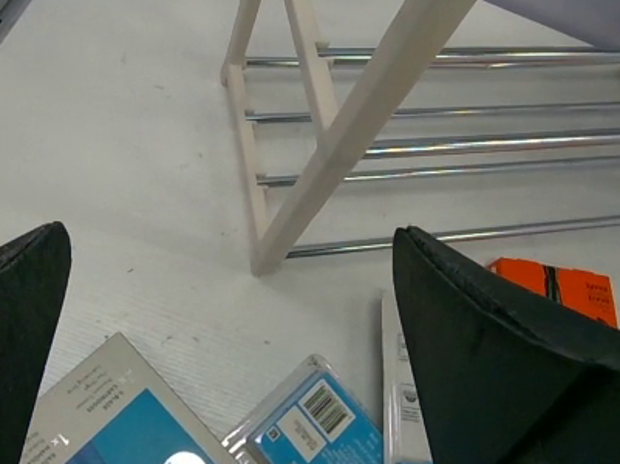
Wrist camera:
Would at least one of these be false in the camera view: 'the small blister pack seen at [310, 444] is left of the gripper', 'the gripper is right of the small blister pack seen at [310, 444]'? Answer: yes
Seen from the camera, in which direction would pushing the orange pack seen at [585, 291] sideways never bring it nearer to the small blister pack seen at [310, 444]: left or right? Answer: right
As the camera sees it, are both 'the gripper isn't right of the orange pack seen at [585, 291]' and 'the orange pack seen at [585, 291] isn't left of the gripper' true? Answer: yes
